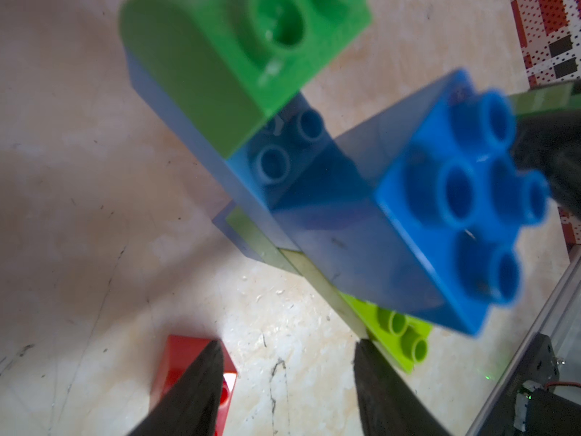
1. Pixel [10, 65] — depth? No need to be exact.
I'd estimate 11 centimetres.
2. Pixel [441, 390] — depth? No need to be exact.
I'd estimate 25 centimetres.
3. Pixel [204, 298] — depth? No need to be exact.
I'd estimate 15 centimetres.
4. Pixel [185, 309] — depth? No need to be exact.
I'd estimate 14 centimetres.
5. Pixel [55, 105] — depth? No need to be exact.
I'd estimate 12 centimetres.
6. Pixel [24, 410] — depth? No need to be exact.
I'd estimate 11 centimetres.
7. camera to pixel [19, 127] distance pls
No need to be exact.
It's roughly 11 centimetres from the lens.
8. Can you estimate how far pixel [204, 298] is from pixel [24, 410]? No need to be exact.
Somewhere around 9 centimetres.
